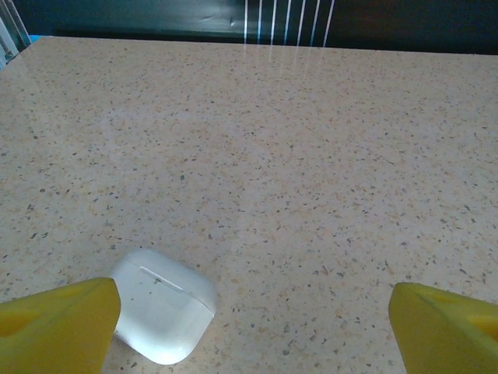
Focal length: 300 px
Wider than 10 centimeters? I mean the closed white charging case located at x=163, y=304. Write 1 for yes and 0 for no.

0

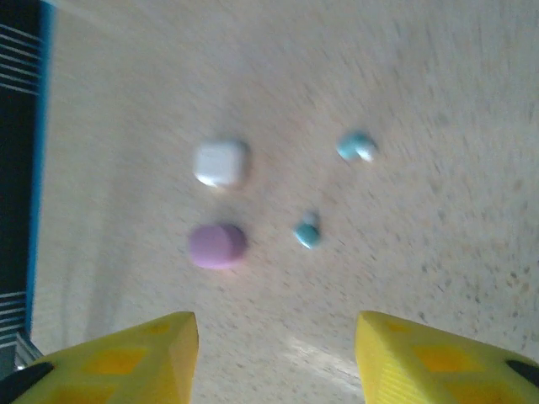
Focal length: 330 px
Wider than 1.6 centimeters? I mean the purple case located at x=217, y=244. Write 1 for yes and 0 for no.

1

